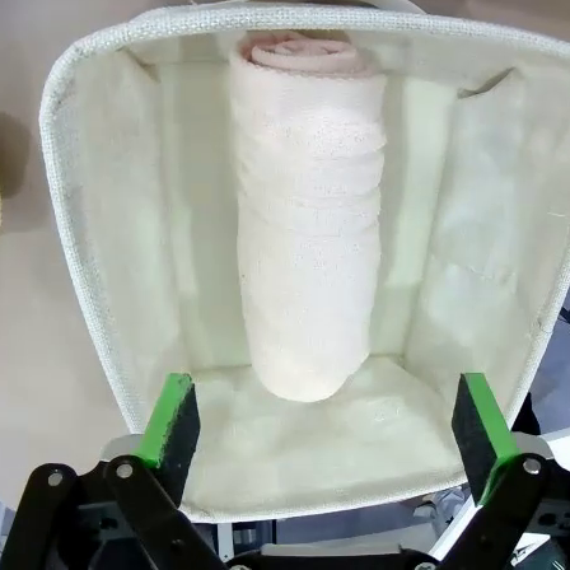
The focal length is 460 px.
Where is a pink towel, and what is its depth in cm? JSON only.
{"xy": [305, 96], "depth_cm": 17.2}
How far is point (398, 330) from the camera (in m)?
0.366
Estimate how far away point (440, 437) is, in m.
0.321
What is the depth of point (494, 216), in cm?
25.5
